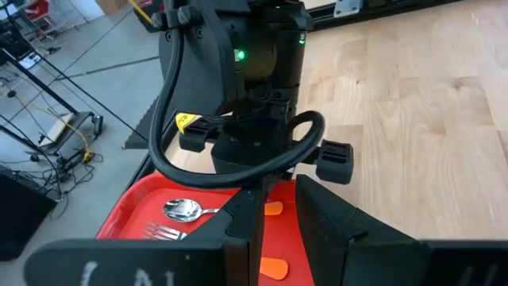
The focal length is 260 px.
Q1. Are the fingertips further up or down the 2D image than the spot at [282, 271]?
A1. Up.

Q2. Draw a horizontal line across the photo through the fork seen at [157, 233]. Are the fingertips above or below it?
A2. Above.

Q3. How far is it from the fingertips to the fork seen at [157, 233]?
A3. 0.322 meters.

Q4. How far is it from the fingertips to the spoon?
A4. 0.281 meters.

